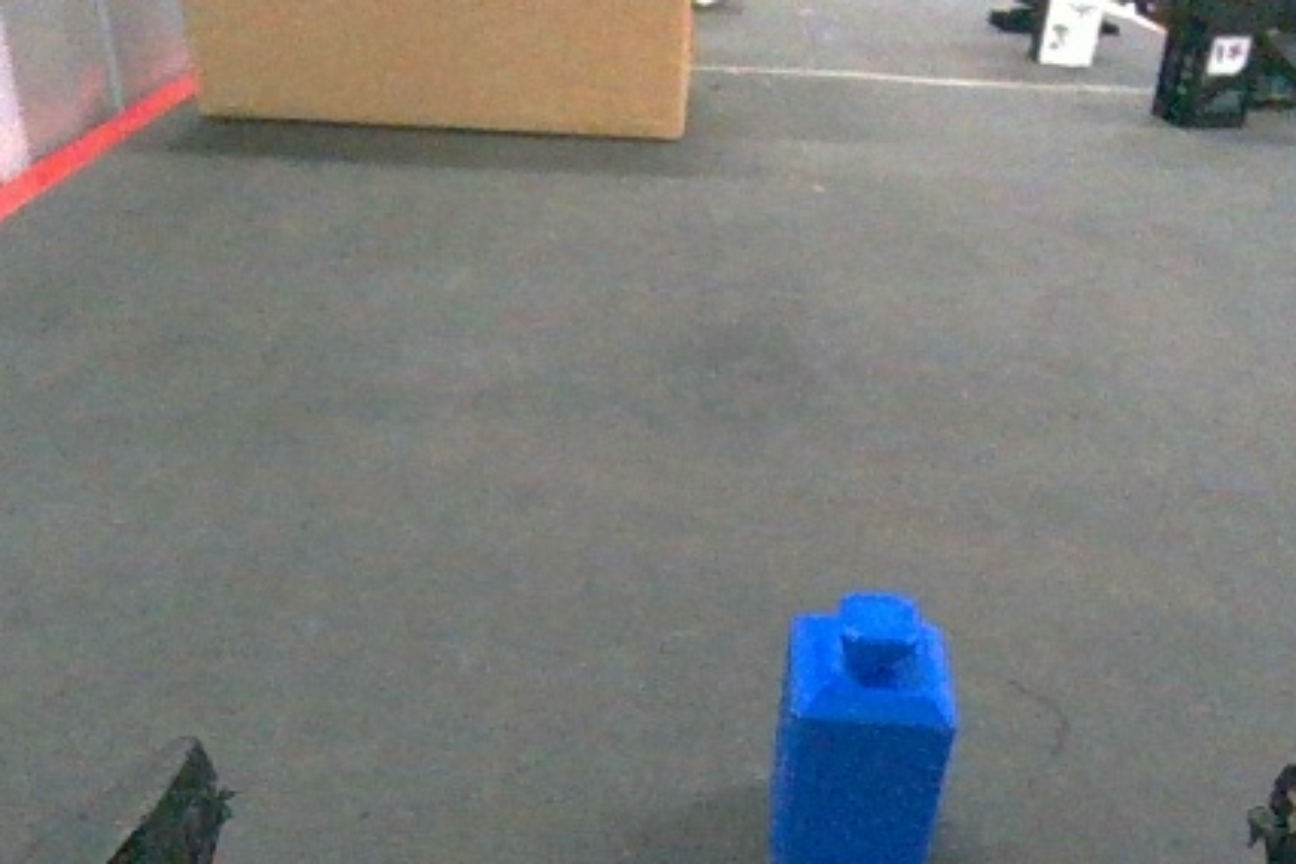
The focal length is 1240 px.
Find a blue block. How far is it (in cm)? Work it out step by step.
Position in the image: (868, 725)
Edges: (777, 733), (950, 749)
Apparent size = sqrt((950 - 777)^2 + (749 - 733)^2) = 174 px
True size ≈ 4.7 cm
Distance = focal length * true size / apparent size = 1240 * 4.7 / 174 = 33.5 cm
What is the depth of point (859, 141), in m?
1.174
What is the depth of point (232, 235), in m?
0.870
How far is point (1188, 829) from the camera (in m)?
0.395
